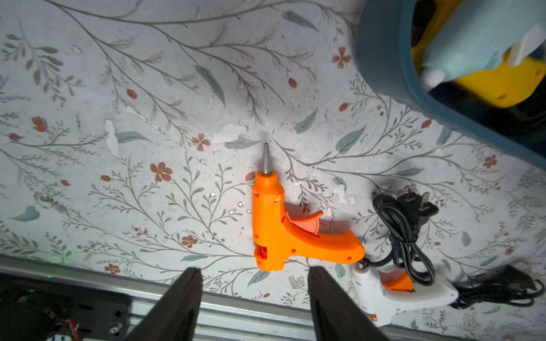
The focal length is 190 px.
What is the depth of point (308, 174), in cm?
18.8
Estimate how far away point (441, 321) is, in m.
0.29
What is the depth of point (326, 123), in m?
0.17
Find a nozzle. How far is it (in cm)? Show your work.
Position in the image: (266, 160)
Opposite edges: (267, 143), (267, 174)
Span in the image = 174 − 143 = 31 px
Actual span ≈ 2.7 cm
Distance = focal length × actual span / span in the image = 190 × 2.7 / 31 = 16.5 cm
